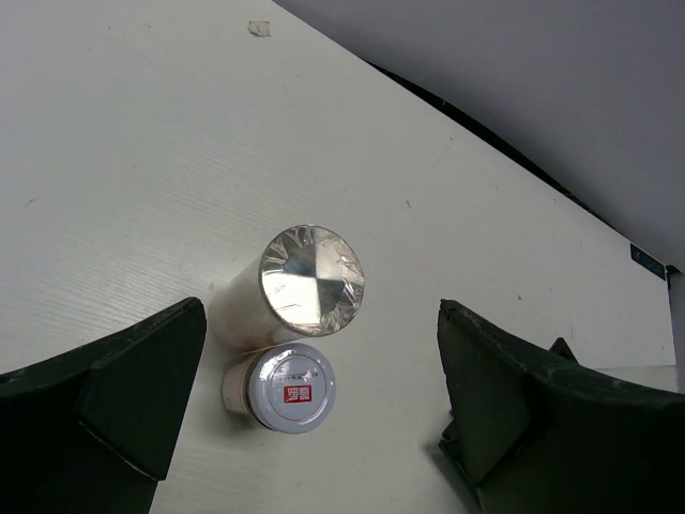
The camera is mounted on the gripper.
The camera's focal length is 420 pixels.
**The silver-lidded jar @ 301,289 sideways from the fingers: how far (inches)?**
left 0.6

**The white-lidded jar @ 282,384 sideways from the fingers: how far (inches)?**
left 1.2

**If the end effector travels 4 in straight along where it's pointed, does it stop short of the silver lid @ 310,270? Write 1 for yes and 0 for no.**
0

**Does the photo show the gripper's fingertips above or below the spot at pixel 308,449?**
above

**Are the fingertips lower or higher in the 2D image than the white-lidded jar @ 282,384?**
higher

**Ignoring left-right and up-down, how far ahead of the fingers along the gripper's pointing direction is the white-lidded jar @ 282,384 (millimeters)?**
34

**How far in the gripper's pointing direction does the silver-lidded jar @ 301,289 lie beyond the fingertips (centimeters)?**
6.2

